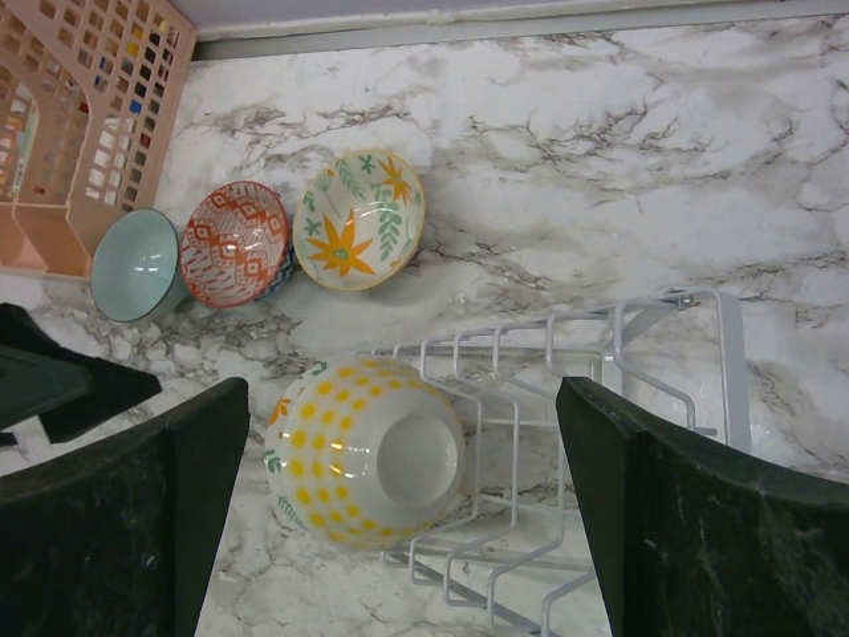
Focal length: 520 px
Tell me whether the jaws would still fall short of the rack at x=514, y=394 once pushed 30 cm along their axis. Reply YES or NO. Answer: NO
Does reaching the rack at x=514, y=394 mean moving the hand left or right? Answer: Right
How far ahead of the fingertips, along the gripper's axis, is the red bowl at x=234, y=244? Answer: Approximately 30.6 cm
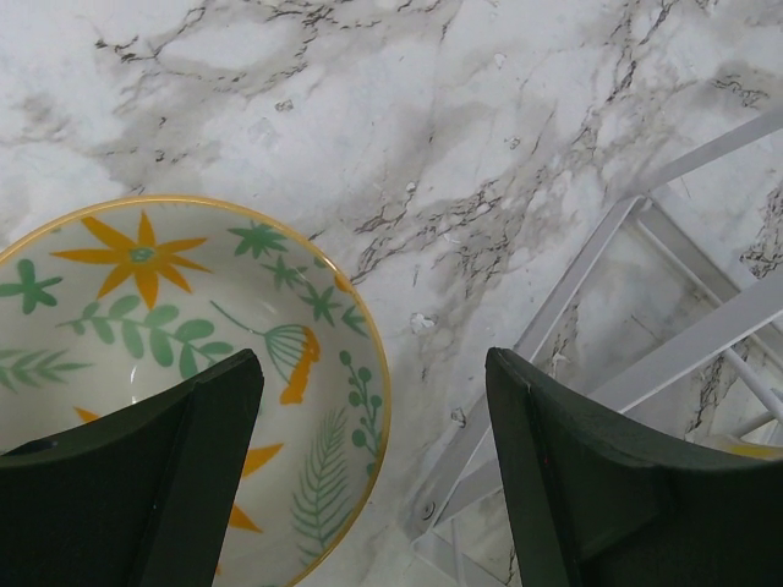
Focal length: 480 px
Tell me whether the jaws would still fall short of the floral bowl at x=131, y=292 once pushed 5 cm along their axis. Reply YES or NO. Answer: NO
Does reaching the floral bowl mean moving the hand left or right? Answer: Left
